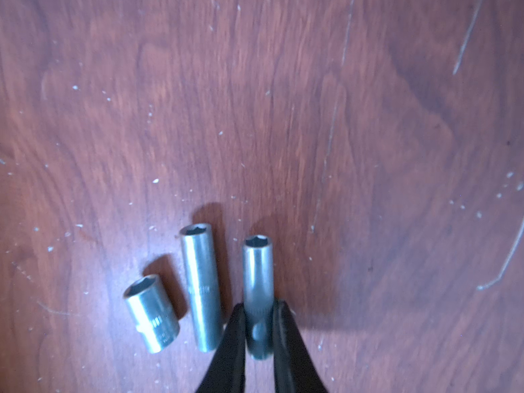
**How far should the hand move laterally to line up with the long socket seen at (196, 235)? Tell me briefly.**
Close to 2.4 centimeters to the left.

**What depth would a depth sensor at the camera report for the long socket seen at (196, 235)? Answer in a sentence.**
The long socket seen at (196, 235) sits about 7.9 centimeters away.

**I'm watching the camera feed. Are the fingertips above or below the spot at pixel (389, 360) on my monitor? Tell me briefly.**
In the camera image, the fingertips are above the spot at pixel (389, 360).

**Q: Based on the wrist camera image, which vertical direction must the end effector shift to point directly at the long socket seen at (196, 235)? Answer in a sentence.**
Head up to aim at the long socket seen at (196, 235).

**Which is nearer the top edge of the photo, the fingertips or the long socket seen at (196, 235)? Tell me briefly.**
The long socket seen at (196, 235) is closer to the top edge than the fingertips.

